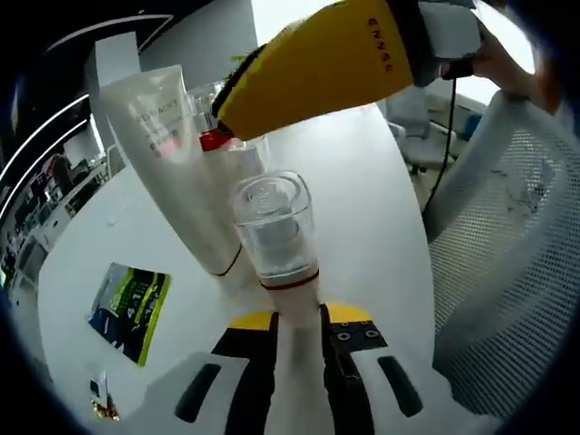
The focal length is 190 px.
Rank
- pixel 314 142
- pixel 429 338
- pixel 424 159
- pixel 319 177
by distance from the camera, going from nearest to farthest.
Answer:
pixel 429 338 < pixel 319 177 < pixel 314 142 < pixel 424 159

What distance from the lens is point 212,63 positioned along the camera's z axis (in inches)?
68.34

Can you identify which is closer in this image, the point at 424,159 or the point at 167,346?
the point at 167,346

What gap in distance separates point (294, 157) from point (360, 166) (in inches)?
5.24

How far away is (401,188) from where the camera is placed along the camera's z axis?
0.256 metres

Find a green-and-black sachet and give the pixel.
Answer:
(127,306)

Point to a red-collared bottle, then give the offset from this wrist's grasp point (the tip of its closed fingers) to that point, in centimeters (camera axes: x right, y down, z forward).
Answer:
[210,138], offset (-5.7, -10.7, -0.4)

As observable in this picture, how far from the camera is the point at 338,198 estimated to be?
256mm

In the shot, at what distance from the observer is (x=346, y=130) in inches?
18.83

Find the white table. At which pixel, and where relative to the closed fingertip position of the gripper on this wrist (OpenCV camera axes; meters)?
(362, 199), offset (0.096, -0.075, 0.124)

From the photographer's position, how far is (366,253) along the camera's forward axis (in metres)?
0.184

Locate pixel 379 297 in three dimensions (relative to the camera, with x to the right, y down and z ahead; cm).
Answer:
(7.5, 7.0, 14.7)

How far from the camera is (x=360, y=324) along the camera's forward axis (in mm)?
84

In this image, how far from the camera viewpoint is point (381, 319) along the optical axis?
132 mm

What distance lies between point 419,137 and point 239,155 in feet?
5.709

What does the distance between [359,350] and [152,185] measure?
5.14 inches

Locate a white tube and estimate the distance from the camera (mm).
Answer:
(168,154), 85 mm

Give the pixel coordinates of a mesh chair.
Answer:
(507, 263)

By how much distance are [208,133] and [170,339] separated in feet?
0.617

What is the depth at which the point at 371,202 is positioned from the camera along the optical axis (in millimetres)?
242

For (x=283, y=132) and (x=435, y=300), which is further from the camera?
(x=283, y=132)

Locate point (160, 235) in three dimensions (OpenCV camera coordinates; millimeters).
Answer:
(-206, 27, 245)
